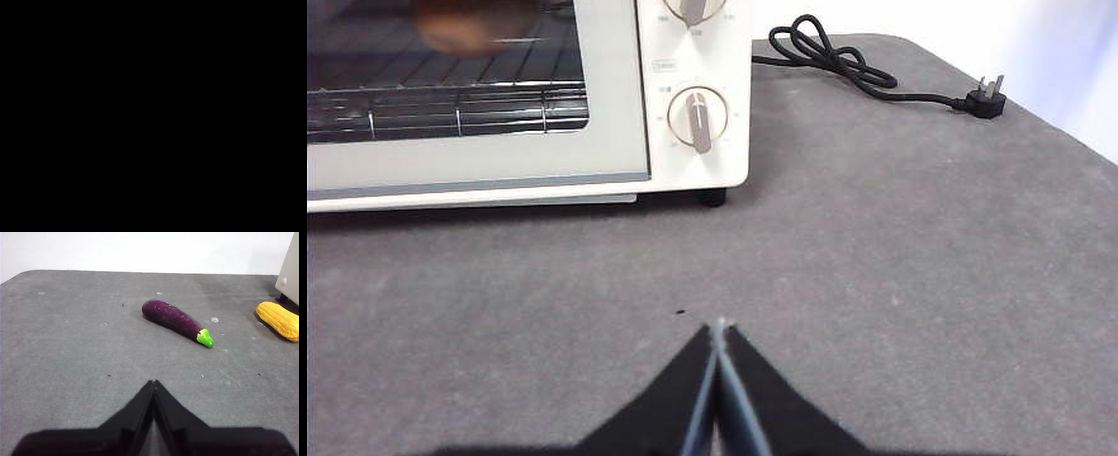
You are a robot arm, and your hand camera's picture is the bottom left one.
To grasp the purple eggplant at [175, 320], the gripper must open about 4 centimeters.
The purple eggplant at [175, 320] appears at a camera distance of 39 centimeters.
